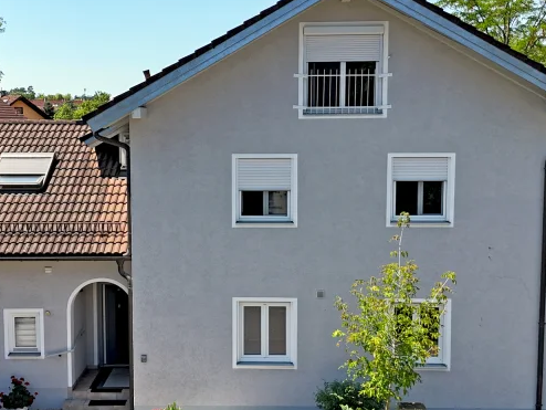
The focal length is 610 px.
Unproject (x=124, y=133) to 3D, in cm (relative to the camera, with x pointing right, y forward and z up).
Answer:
(-300, 1208, 145)

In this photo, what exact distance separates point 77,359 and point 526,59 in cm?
1110

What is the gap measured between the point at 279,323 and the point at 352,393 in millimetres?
1922

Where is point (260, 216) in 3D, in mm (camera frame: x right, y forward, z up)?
(-267, 12197, -217)

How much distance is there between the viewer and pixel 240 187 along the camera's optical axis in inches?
473

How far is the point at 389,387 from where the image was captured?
1100 centimetres

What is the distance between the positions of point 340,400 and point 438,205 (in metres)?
4.21

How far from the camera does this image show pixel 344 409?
37.1ft

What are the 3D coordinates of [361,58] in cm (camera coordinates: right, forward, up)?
(168, 1189, 282)

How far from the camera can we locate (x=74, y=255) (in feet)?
39.3

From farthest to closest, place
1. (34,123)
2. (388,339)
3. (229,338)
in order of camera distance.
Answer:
(34,123), (229,338), (388,339)

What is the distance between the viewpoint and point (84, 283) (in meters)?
12.6

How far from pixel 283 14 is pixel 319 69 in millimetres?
1389

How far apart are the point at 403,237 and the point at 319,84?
338 cm

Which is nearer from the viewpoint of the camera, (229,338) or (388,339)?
(388,339)

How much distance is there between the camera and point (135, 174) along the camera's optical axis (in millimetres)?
11762

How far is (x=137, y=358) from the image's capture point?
39.8ft

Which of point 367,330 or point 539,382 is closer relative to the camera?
point 367,330

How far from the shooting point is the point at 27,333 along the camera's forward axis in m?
12.7

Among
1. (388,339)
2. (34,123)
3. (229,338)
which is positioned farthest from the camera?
(34,123)

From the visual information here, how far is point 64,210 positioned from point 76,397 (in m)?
4.07

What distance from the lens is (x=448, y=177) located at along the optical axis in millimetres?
12226
